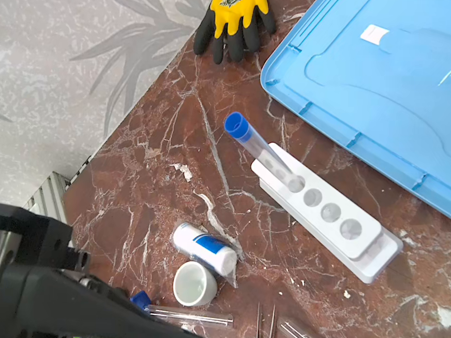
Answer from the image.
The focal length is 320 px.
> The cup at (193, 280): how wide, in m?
0.050
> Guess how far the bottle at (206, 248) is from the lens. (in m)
0.370
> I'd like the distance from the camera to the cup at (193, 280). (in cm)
36.6
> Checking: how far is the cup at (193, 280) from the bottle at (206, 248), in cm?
3.6
